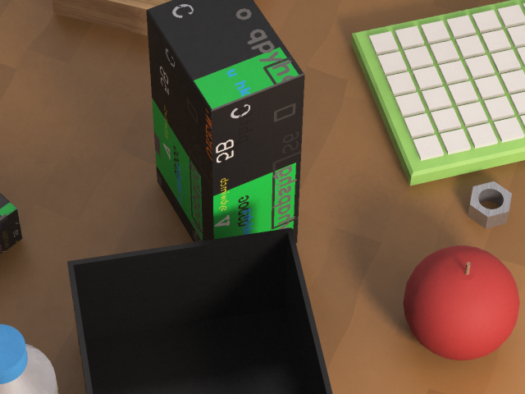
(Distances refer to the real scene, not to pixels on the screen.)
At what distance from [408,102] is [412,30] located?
65 mm

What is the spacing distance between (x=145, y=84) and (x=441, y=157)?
213 millimetres

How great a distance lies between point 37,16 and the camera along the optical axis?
4.131 feet

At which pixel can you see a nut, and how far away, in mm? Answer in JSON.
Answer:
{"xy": [492, 195], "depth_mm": 1162}

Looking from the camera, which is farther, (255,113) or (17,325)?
(17,325)

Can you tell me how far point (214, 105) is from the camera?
3.262 feet

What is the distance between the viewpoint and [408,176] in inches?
46.03

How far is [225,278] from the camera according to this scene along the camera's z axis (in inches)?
42.24

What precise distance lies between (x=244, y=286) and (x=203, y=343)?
4.6 cm

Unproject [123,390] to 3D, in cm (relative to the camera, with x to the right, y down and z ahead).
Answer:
(-8.5, 11.8, 107.6)

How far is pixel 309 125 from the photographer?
3.948 ft

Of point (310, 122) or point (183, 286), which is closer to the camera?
point (183, 286)

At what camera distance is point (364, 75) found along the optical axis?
4.024 ft

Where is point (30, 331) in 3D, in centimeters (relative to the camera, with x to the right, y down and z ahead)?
(-14.5, 8.4, 110.4)

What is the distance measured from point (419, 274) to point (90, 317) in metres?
0.202

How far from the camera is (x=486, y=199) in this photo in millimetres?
1165

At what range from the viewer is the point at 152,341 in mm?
1097

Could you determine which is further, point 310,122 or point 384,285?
point 310,122
